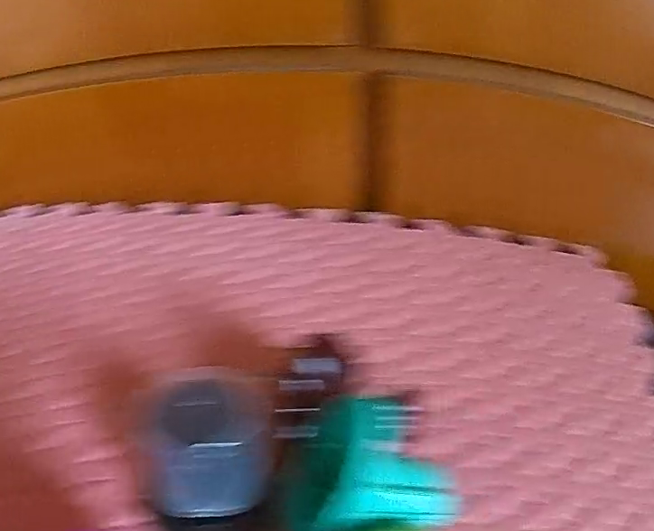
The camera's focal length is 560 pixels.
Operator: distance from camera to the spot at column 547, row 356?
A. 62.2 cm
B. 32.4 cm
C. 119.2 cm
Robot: B
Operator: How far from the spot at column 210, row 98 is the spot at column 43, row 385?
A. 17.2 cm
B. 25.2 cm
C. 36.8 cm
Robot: B
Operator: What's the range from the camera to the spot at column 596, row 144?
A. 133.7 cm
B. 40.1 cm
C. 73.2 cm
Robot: B
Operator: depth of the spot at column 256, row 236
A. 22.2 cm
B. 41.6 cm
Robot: B
